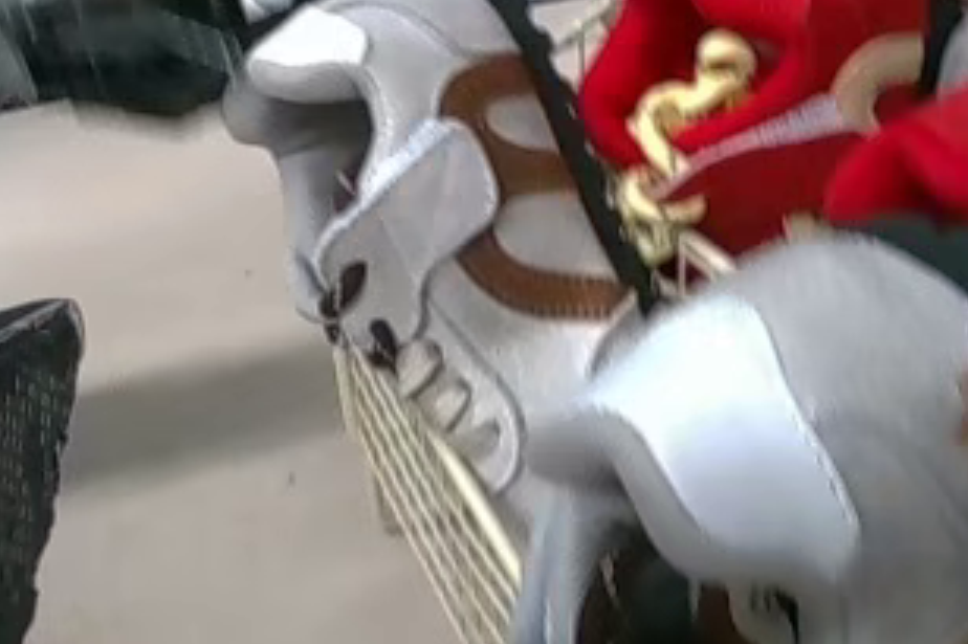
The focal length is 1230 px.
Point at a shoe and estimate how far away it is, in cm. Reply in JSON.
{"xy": [457, 256], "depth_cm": 25.6}
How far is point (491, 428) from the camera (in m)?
0.252
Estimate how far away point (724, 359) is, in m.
0.148
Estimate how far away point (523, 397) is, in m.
0.253
